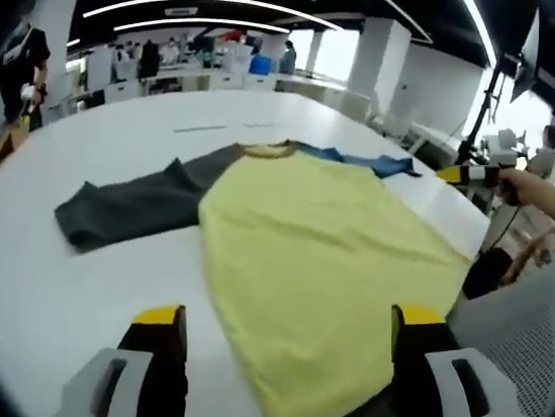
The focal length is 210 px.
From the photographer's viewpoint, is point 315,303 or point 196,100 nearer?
point 315,303

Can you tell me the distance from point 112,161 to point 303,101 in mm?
887

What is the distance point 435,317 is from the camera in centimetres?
7.9

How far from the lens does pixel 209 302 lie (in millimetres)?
169

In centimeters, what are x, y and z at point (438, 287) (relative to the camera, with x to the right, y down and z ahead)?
(21.1, 10.2, 20.9)

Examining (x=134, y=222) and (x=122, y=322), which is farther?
(x=134, y=222)

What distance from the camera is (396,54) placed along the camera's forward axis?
2.821 metres

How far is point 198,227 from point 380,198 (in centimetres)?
29.7

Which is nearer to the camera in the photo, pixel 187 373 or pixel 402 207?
pixel 187 373

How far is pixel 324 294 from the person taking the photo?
192 millimetres

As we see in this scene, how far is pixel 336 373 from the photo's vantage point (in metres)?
0.129

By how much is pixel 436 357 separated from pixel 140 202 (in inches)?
12.56

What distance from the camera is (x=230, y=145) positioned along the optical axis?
16.29 inches

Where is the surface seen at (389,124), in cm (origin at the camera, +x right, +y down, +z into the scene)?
(205.8, -157.7, 338.4)

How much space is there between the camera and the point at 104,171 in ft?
0.962

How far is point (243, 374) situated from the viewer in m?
0.123

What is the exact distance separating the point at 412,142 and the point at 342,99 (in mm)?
1294

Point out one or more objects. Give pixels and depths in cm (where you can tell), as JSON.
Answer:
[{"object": "grey mesh chair", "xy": [521, 353]}, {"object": "white table", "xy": [76, 303]}, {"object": "dark grey sleeve", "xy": [126, 206], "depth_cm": 23.3}, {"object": "blue sleeve", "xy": [379, 164], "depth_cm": 46.7}]
